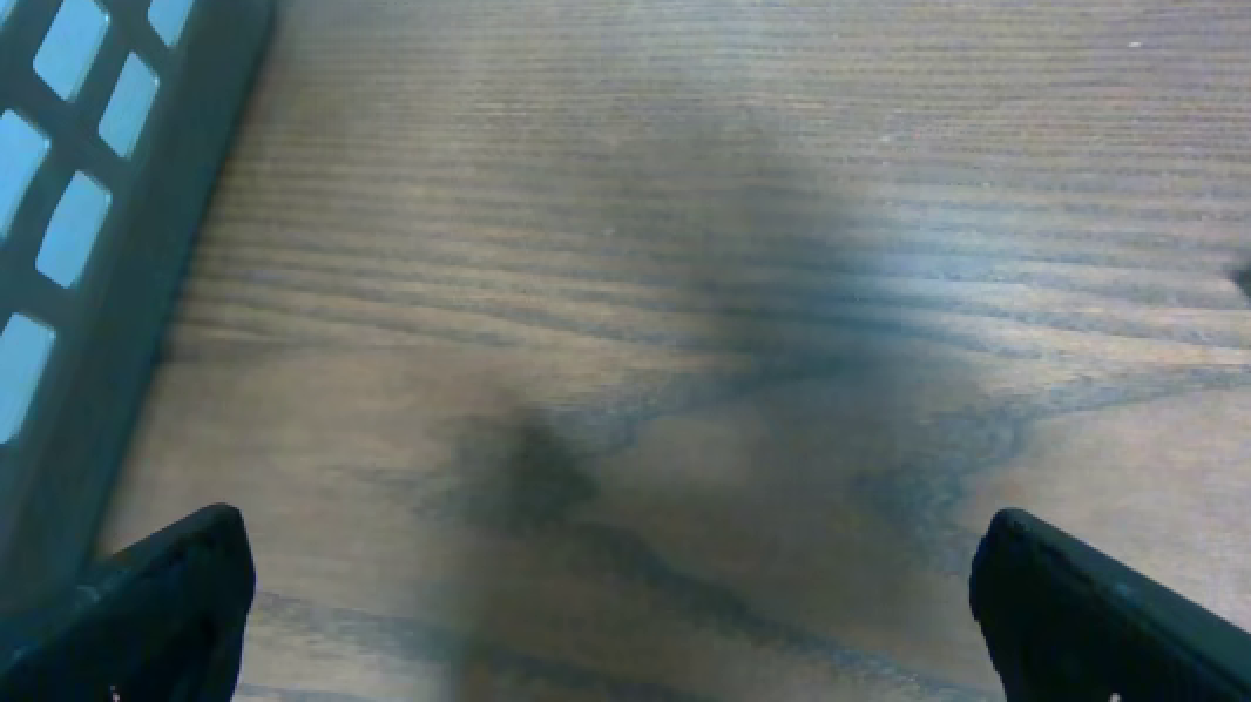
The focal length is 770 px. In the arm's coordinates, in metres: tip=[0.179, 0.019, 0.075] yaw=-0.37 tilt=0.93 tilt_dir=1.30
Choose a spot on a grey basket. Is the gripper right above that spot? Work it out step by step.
Grey basket: pixel (62, 8)
Spot straight below the gripper: (649, 599)
Gap right in the picture ≈ -0.119 m
Gap up in the picture ≈ 0.113 m
Picture right, in the arm's axes = (cos(yaw), sin(yaw)) = (cos(-0.37), sin(-0.37)) = (0.932, -0.362)
Picture up, in the arm's axes = (-sin(yaw), cos(yaw)) = (0.362, 0.932)
Move = gap right × picture right + gap up × picture up = -0.119 × (0.932, -0.362) + 0.113 × (0.362, 0.932) = (-0.070, 0.148) m
Goal = tip + move = (0.179, 0.019) + (-0.070, 0.148) = (0.109, 0.167) m
Distance to move = √((-0.070)² + 0.148²) = 0.164 m
Lined up (within 0.02 m)? 0.164 ≥ 0.02, so no
